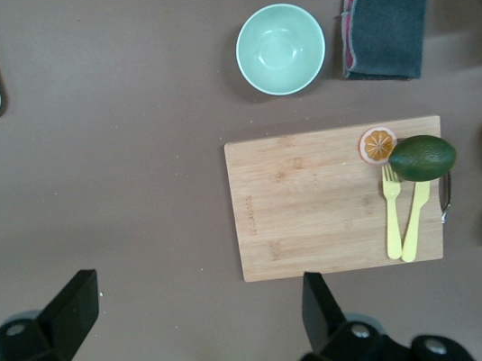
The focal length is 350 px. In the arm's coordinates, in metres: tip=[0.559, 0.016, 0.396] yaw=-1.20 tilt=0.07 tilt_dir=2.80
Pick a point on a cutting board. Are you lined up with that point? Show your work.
Cutting board: at (309, 205)
Going straight down, the gripper lands at: (229, 149)
Error right in the image: about 0.128 m
Error up in the image: about -0.091 m
Image right, in the arm's axes = (cos(yaw), sin(yaw)) = (cos(-1.20), sin(-1.20)) = (0.362, -0.932)
Image up, in the arm's axes = (-sin(yaw), cos(yaw)) = (0.932, 0.362)
Move = error right * image right + error up * image up = 0.128 * (0.362, -0.932) + (-0.091) * (0.932, 0.362) = (-0.038, -0.152) m
New position = tip + move = (0.559, 0.016) + (-0.038, -0.152) = (0.521, -0.136) m
Length of the move = sqrt((-0.038)^2 + (-0.152)^2) = 0.157 m
Lined up (within 0.02 m)? 0.157 >= 0.02, so no
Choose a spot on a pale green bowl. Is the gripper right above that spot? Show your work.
Pale green bowl: at (281, 39)
Going straight down, the gripper lands at: (229, 149)
Error right in the image: about 0.078 m
Error up in the image: about 0.164 m
Image right, in the arm's axes = (cos(yaw), sin(yaw)) = (cos(-1.20), sin(-1.20)) = (0.362, -0.932)
Image up, in the arm's axes = (-sin(yaw), cos(yaw)) = (0.932, 0.362)
Move = error right * image right + error up * image up = 0.078 * (0.362, -0.932) + 0.164 * (0.932, 0.362) = (0.181, -0.013) m
New position = tip + move = (0.559, 0.016) + (0.181, -0.013) = (0.740, 0.003) m
Length of the move = sqrt(0.181^2 + (-0.013)^2) = 0.181 m
Lined up (within 0.02 m)? 0.181 >= 0.02, so no
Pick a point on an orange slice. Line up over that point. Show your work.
Orange slice: at (377, 143)
Going straight down, the gripper lands at: (229, 149)
Error right in the image: about 0.227 m
Error up in the image: about 0.009 m
Image right, in the arm's axes = (cos(yaw), sin(yaw)) = (cos(-1.20), sin(-1.20)) = (0.362, -0.932)
Image up, in the arm's axes = (-sin(yaw), cos(yaw)) = (0.932, 0.362)
Move = error right * image right + error up * image up = 0.227 * (0.362, -0.932) + 0.009 * (0.932, 0.362) = (0.091, -0.208) m
New position = tip + move = (0.559, 0.016) + (0.091, -0.208) = (0.650, -0.192) m
Length of the move = sqrt(0.091^2 + (-0.208)^2) = 0.227 m
Lined up to begin with (within 0.02 m)? 0.227 >= 0.02, so no
